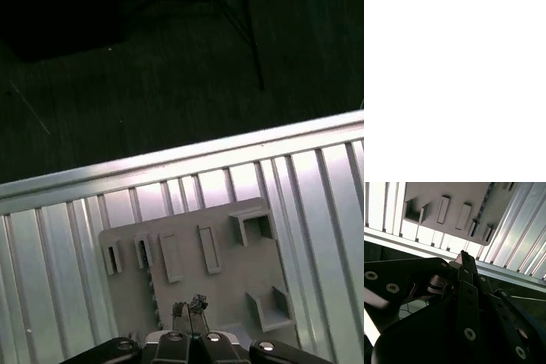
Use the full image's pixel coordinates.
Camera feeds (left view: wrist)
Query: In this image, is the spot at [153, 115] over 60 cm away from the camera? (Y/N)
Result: Y
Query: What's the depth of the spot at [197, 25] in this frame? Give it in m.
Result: approx. 1.233 m
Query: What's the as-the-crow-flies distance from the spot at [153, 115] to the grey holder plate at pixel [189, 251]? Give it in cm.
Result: approx. 90.8 cm
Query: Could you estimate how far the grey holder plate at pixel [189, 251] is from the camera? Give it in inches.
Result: approx. 14.2 in
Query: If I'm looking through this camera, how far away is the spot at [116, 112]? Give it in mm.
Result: approx. 1184 mm
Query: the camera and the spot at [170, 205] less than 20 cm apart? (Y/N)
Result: N
